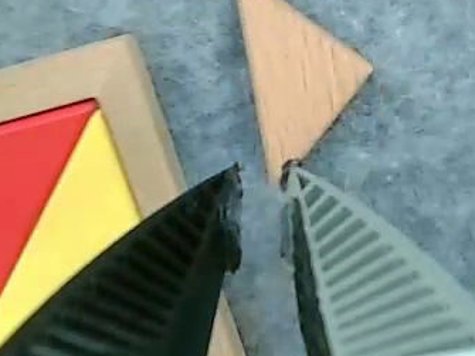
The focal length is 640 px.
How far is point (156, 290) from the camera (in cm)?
9.6
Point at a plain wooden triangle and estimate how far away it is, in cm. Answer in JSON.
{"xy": [299, 67], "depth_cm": 12.9}
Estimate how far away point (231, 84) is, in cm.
13.9
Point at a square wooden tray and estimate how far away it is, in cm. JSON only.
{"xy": [131, 107], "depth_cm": 13.3}
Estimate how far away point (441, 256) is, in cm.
15.0
